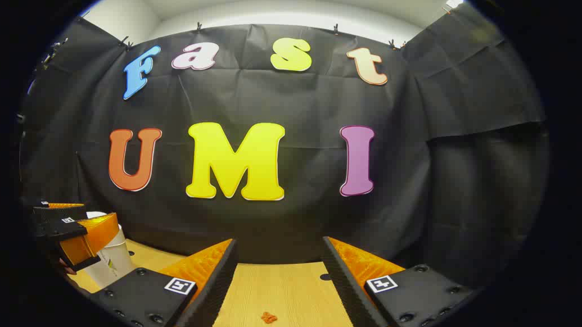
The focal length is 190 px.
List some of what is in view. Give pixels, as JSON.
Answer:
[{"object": "small orange scrap", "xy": [269, 317]}]

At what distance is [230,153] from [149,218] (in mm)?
458

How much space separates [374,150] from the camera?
0.691m

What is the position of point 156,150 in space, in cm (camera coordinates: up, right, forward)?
(5.2, -49.9, 53.6)

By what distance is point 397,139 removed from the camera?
0.723 meters

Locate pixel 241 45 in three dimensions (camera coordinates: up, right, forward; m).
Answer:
(0.661, -0.232, 0.683)

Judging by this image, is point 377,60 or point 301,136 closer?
point 301,136

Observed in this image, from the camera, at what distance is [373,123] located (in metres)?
0.717

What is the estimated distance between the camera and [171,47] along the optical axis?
59.7 centimetres

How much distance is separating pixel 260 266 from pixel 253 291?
176mm

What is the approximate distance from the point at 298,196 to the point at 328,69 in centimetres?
67.6

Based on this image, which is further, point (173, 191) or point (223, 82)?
point (223, 82)

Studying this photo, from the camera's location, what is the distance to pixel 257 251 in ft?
2.023

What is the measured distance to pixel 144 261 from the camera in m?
0.425

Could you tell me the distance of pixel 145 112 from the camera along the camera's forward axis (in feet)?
1.762

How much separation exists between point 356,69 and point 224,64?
0.655 metres

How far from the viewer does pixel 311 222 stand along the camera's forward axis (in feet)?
2.070

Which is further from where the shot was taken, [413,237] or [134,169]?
[413,237]
